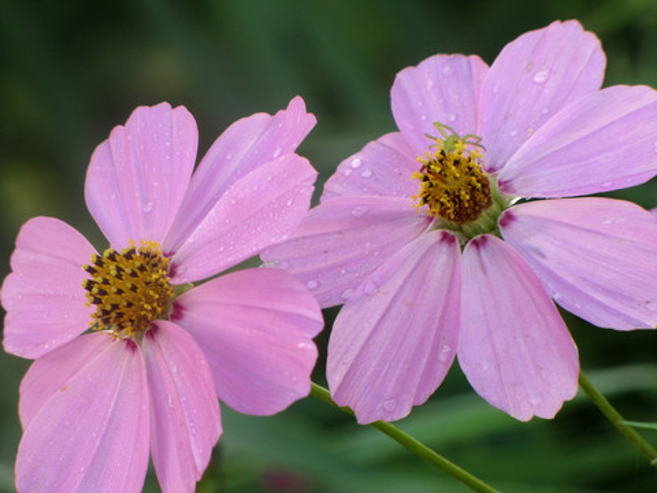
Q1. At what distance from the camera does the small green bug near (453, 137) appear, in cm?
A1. Maybe 22.1 centimetres.

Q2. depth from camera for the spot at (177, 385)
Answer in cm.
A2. It's about 20.8 centimetres away.

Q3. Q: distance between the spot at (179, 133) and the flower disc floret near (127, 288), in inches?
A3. Around 1.0 inches, point to point.

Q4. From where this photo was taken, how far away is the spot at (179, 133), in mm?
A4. Maybe 228 millimetres.

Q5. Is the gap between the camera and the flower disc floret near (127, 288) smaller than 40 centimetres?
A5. yes

